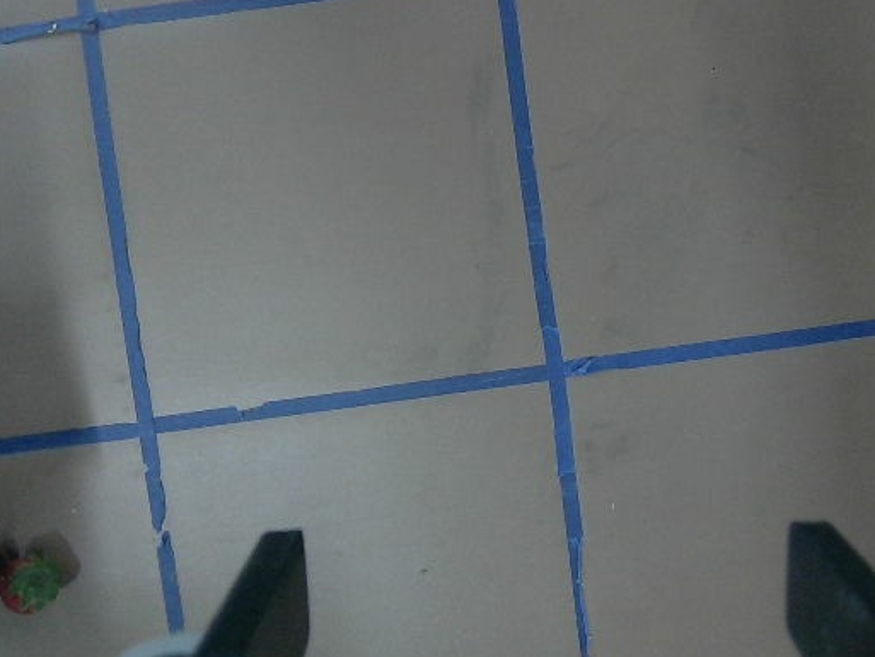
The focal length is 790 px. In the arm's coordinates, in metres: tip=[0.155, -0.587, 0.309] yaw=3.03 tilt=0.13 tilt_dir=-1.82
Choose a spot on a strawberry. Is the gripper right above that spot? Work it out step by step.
Strawberry: pixel (29, 582)
Spot straight below the gripper: (500, 368)
Offset right in the image ≈ -0.269 m
Offset up in the image ≈ -0.114 m
Image right, in the arm's axes = (cos(yaw), sin(yaw)) = (cos(3.03), sin(3.03)) = (-0.994, 0.111)
Image up, in the arm's axes = (-sin(yaw), cos(yaw)) = (-0.111, -0.994)
Move = offset right * image right + offset up * image up = -0.269 * (-0.994, 0.111) + (-0.114) * (-0.111, -0.994) = (0.280, 0.083) m
New position = tip + move = (0.155, -0.587) + (0.280, 0.083) = (0.435, -0.504) m
Distance to move = sqrt(0.280^2 + 0.083^2) = 0.292 m
Lined up (within 0.02 m)? 0.292 >= 0.02, so no
